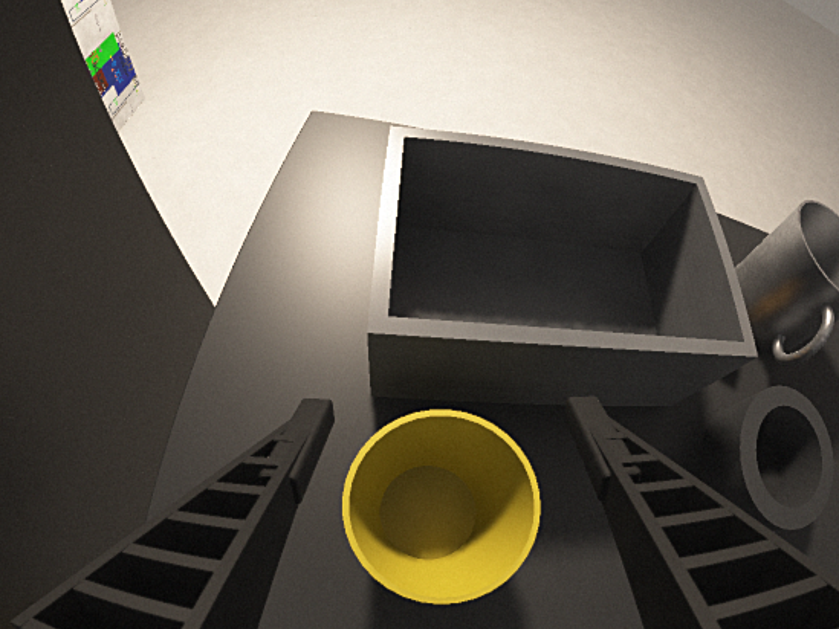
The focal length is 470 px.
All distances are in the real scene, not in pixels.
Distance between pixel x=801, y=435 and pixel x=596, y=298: 204 mm
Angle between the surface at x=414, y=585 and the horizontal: 79°
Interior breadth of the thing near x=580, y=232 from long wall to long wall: 120 mm
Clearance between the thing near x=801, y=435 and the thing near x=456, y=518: 158 mm
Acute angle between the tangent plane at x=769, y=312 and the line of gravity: 1°
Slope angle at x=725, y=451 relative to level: 90°
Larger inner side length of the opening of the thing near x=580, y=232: 201 mm
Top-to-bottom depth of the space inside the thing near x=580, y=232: 92 mm
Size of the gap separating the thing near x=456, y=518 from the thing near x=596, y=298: 27 mm
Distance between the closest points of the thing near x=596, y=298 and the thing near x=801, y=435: 37 mm
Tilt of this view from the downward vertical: 27°
